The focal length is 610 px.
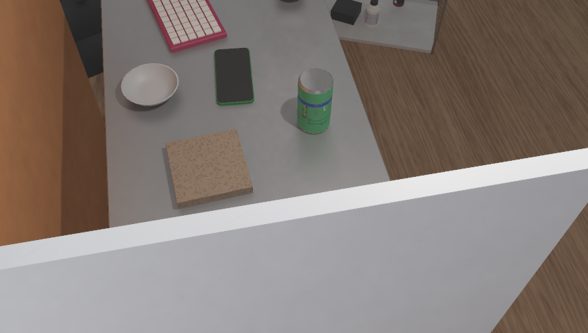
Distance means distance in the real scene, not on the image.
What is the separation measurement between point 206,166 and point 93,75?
1.356m

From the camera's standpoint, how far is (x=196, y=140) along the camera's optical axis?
46.08 inches

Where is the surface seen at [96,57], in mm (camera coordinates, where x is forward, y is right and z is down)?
(2357, -761, -421)

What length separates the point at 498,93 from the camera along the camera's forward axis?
7.482 feet

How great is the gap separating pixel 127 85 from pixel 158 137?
0.468ft

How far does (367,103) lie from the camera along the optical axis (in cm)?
224.2

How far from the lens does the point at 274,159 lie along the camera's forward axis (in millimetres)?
1171

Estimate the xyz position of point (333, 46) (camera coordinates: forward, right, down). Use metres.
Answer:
(1.357, 0.087, -0.267)

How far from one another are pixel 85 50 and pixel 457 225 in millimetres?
2125

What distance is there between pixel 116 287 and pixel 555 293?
63.72 inches

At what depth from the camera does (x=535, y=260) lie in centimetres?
65.1

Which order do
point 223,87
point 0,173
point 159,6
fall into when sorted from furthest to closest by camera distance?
point 159,6
point 223,87
point 0,173

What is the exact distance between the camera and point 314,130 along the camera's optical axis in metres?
1.197

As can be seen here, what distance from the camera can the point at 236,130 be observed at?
3.897ft

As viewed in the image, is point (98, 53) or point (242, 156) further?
point (98, 53)

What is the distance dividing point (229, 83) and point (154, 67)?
16.3cm

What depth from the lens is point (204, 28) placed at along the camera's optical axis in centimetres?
136.2

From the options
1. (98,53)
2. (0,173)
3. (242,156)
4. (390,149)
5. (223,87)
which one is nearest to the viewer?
(0,173)

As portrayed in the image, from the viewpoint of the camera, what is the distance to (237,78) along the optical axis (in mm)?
1284

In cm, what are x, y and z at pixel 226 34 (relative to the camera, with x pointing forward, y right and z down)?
(136.1, -15.0, -29.4)

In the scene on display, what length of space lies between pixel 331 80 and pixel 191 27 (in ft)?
1.352

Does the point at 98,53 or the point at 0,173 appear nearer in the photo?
the point at 0,173
